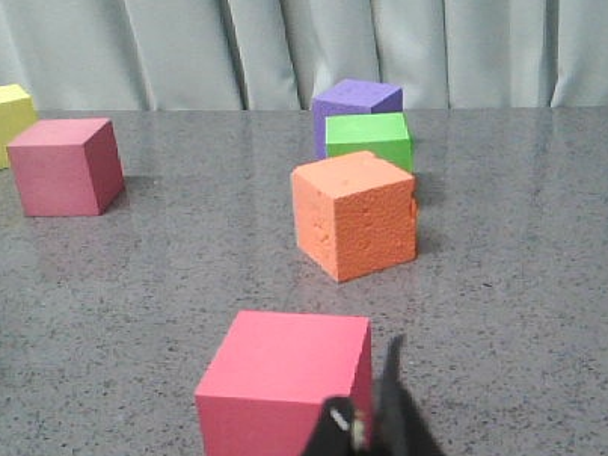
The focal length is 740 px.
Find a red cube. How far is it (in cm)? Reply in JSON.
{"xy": [65, 162], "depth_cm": 56.6}
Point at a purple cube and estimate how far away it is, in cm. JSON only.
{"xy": [350, 97], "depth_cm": 63.5}
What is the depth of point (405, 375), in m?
0.392
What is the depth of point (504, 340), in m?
0.414
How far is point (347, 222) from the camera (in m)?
0.462
